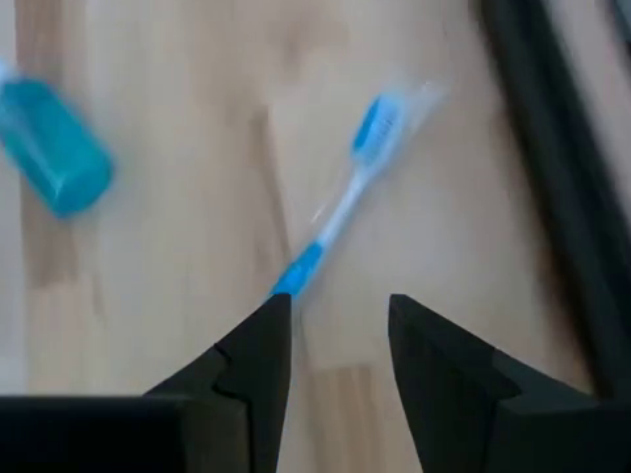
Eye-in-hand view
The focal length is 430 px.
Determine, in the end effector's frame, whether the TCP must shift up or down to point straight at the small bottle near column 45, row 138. Up
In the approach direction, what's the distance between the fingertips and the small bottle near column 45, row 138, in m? 0.102 m
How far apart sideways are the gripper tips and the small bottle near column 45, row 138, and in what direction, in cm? Left by 12.8 cm
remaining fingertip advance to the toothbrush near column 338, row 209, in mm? 72 mm
